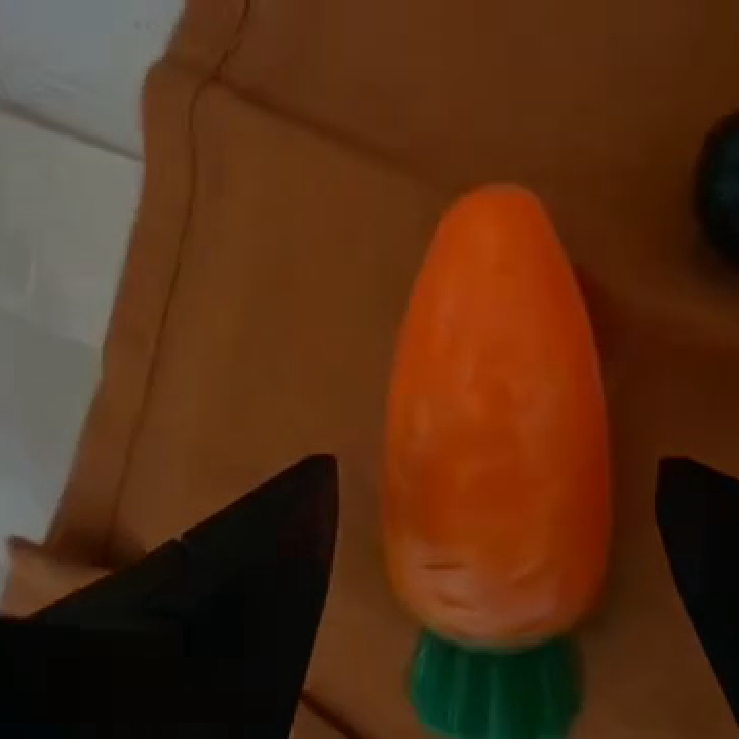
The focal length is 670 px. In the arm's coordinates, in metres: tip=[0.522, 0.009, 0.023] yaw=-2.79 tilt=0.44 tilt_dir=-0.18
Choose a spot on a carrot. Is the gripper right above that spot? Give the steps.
Carrot: pixel (499, 493)
Going straight down, the gripper lands at: (507, 490)
Error right in the image ≈ 0.002 m
Error up in the image ≈ 0.003 m
Image right, in the arm's axes = (cos(yaw), sin(yaw)) = (cos(-2.79), sin(-2.79)) = (-0.939, -0.344)
Image up, in the arm's axes = (-sin(yaw), cos(yaw)) = (0.344, -0.939)
Move = error right × image right + error up × image up = 0.002 × (-0.939, -0.344) + 0.003 × (0.344, -0.939) = (-0.001, -0.004) m
Goal = tip + move = (0.522, 0.009) + (-0.001, -0.004) = (0.521, 0.005) m
Distance to move = √((-0.001)² + (-0.004)²) = 0.004 m
Lined up (within 0.02 m)? 0.004 < 0.02, so yes
